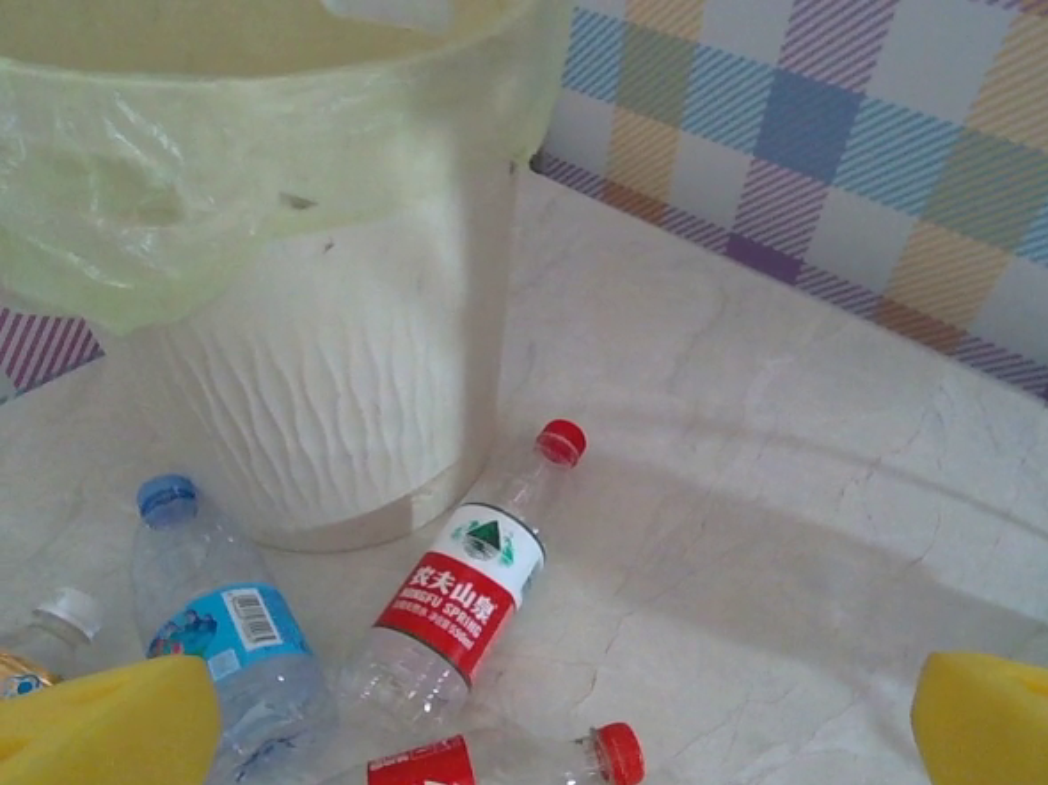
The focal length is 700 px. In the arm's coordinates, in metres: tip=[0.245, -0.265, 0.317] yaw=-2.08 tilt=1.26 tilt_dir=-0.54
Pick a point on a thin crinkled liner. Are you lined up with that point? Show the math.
Thin crinkled liner: pixel (231, 196)
Going straight down, the gripper lands: below the picture
Error right in the picture ≈ -0.113 m
Error up in the picture ≈ 0.190 m
Picture right, in the arm's axes = (cos(yaw), sin(yaw)) = (cos(-2.08), sin(-2.08)) = (-0.487, -0.873)
Picture up, in the arm's axes = (-sin(yaw), cos(yaw)) = (0.873, -0.487)
Move = error right · picture right + error up · picture up = -0.113 · (-0.487, -0.873) + 0.190 · (0.873, -0.487) = (0.221, 0.006) m
Target = tip + move = (0.245, -0.265) + (0.221, 0.006) = (0.466, -0.259) m
Length of the move = √(0.221² + 0.006²) = 0.221 m
Lined up (within 0.02 m)? 0.221 ≥ 0.02, so no
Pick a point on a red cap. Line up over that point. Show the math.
Red cap: pixel (620, 757)
Going straight down, the gripper lands: below the picture
Error right in the picture ≈ 0.046 m
Error up in the picture ≈ 0.086 m
Picture right, in the arm's axes = (cos(yaw), sin(yaw)) = (cos(-2.08), sin(-2.08)) = (-0.487, -0.873)
Picture up, in the arm's axes = (-sin(yaw), cos(yaw)) = (0.873, -0.487)
Move = error right · picture right + error up · picture up = 0.046 · (-0.487, -0.873) + 0.086 · (0.873, -0.487) = (0.053, -0.082) m
Target = tip + move = (0.245, -0.265) + (0.053, -0.082) = (0.298, -0.347) m
Length of the move = √(0.053² + (-0.082)²) = 0.098 m
Already lined up (within 0.02 m)? 0.098 ≥ 0.02, so no
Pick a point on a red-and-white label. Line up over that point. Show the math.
Red-and-white label: pixel (453, 594)
Going straight down, the gripper lands: below the picture
Error right in the picture ≈ -0.039 m
Error up in the picture ≈ 0.159 m
Picture right, in the arm's axes = (cos(yaw), sin(yaw)) = (cos(-2.08), sin(-2.08)) = (-0.487, -0.873)
Picture up, in the arm's axes = (-sin(yaw), cos(yaw)) = (0.873, -0.487)
Move = error right · picture right + error up · picture up = -0.039 · (-0.487, -0.873) + 0.159 · (0.873, -0.487) = (0.158, -0.043) m
Target = tip + move = (0.245, -0.265) + (0.158, -0.043) = (0.403, -0.308) m
Length of the move = √(0.158² + (-0.043)²) = 0.164 m
Already lined up (within 0.02 m)? 0.164 ≥ 0.02, so no
